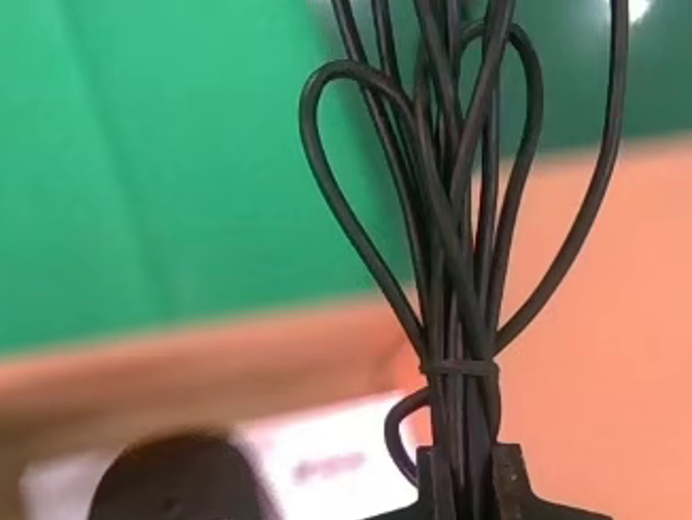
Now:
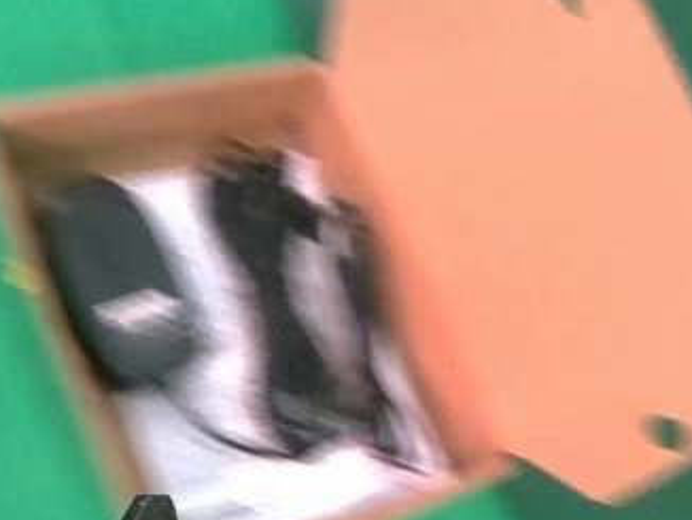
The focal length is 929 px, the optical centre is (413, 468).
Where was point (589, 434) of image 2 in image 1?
out of view
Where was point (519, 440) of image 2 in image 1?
out of view
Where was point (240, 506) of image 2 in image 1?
out of view
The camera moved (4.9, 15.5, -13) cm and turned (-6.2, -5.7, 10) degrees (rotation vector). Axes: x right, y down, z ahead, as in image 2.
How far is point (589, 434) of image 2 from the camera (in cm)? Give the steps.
Match in image 1: out of view, so can't triangulate
Depth ≈ 46.8 cm
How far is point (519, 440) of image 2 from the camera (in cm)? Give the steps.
Match in image 1: out of view, so can't triangulate
Depth ≈ 45.5 cm
